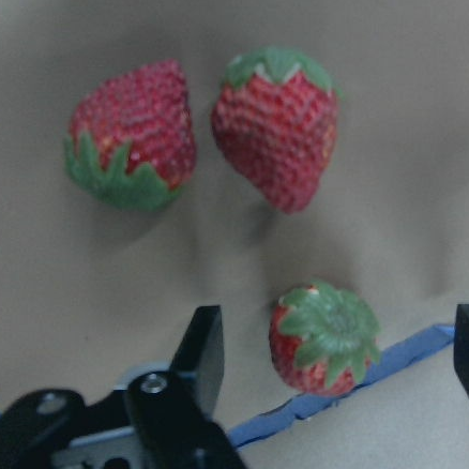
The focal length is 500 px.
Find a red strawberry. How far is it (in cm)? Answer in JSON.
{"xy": [322, 329], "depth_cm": 13.4}
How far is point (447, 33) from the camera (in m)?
0.134
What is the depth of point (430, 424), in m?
0.173
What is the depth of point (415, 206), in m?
0.149
